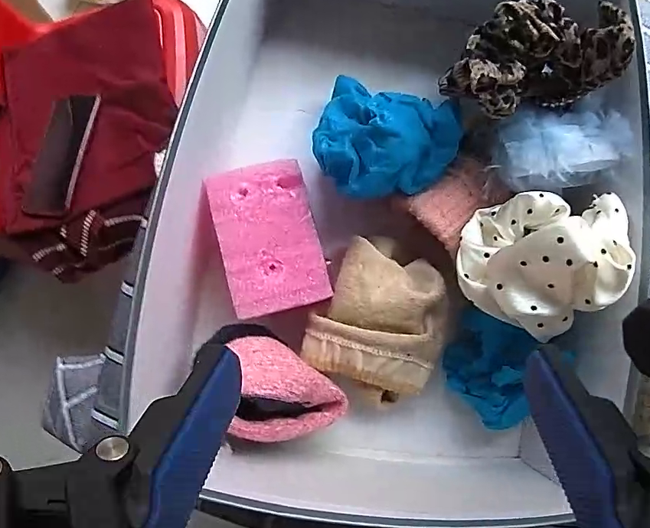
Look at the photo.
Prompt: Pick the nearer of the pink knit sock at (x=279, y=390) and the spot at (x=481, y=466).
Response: The pink knit sock at (x=279, y=390)

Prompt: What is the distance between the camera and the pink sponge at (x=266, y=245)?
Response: 0.211 meters

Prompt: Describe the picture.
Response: A gripper's two jaws reach over a pale open box holding scrunchies, a pink block and several soft, bunched fabric items, with dark red cloth lying outside it.

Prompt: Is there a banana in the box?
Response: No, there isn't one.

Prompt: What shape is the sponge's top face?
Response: Rectangular

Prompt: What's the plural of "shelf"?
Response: Shelves

